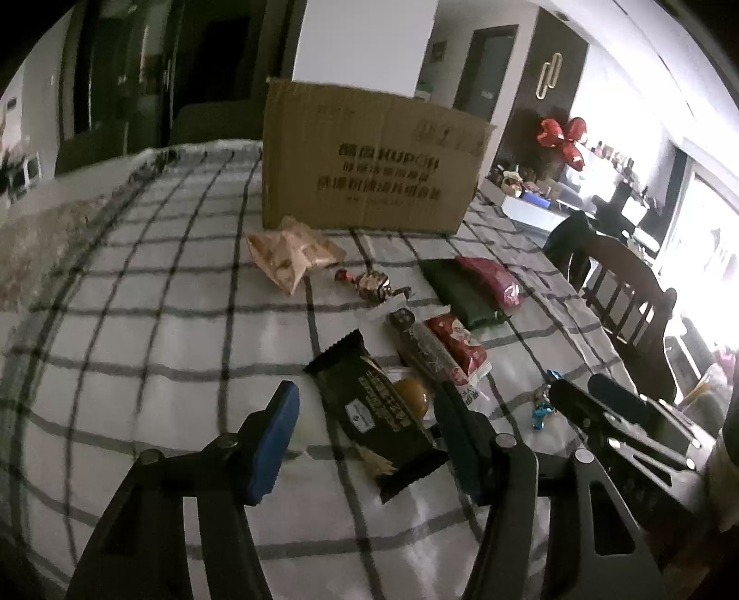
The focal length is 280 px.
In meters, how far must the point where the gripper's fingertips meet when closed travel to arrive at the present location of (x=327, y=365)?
0.037

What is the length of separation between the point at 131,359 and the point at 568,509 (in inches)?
9.09

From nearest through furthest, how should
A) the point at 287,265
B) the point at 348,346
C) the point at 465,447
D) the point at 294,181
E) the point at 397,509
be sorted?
1. the point at 465,447
2. the point at 397,509
3. the point at 348,346
4. the point at 287,265
5. the point at 294,181

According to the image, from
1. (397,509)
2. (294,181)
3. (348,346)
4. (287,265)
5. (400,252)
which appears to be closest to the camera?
(397,509)

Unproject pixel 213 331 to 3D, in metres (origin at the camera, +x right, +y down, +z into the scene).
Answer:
(-0.103, 0.012, 0.172)

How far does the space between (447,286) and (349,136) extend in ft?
0.521

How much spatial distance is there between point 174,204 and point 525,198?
7.862 ft

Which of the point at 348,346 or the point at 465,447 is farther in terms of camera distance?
the point at 348,346

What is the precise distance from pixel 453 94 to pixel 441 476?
3820 mm

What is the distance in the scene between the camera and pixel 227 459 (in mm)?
67

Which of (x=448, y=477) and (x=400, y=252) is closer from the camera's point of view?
(x=448, y=477)

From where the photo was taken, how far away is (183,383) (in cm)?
14.1

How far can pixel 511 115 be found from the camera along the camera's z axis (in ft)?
5.714

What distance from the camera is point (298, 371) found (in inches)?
6.50

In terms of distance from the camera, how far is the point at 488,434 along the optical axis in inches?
3.13

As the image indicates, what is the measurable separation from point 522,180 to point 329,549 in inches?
99.11

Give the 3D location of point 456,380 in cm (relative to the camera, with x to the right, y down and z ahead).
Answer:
(5.4, 4.0, 16.0)

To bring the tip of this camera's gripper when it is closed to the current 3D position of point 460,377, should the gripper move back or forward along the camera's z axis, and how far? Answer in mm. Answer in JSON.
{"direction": "forward", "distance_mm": 32}

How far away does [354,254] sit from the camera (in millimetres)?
262

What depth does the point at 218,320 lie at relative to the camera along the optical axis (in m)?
0.179

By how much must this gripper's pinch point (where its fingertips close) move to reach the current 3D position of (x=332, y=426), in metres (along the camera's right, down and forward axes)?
(-0.018, 0.026, 0.014)

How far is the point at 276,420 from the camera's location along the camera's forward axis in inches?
3.47

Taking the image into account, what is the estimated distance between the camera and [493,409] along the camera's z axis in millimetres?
167

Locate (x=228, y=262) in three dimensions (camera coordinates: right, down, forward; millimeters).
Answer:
(-119, -44, 223)

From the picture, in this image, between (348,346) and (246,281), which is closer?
(348,346)

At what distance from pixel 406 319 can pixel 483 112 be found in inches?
122.31

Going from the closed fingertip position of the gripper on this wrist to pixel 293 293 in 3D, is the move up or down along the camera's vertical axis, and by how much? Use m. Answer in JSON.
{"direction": "up", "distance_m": 0.050}
